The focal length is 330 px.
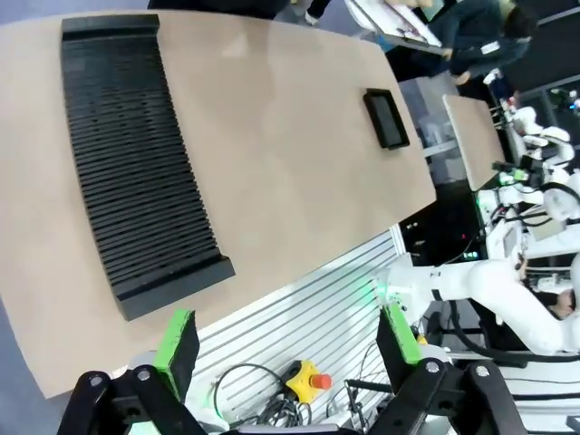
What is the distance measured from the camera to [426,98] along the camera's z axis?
3.61m

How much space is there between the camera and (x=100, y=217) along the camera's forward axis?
402 millimetres

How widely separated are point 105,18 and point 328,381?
856mm

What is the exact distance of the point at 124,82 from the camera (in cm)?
44.7

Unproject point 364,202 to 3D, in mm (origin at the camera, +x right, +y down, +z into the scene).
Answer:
(188, -50, 806)

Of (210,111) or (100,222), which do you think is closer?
(100,222)

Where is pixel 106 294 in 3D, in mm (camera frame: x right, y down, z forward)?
(-256, 101, 405)

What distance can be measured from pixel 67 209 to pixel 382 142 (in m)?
0.79

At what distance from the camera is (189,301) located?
1.607 feet

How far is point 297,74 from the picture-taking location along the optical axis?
73.5cm

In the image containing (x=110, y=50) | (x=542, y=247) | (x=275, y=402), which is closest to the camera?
(x=110, y=50)

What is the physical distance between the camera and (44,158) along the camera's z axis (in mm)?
366

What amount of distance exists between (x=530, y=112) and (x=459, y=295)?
228.9cm

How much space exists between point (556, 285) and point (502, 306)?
14.179 ft

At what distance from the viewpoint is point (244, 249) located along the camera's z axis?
56.9cm

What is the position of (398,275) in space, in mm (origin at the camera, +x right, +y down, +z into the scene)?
(353, 170, 1019)

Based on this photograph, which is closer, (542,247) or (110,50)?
(110,50)

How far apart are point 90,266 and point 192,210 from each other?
17.9 cm

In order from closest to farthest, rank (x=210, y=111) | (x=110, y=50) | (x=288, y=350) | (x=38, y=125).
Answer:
(x=38, y=125)
(x=110, y=50)
(x=210, y=111)
(x=288, y=350)

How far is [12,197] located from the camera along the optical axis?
0.33 meters

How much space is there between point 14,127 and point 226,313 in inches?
17.70

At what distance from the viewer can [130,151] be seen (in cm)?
44.5
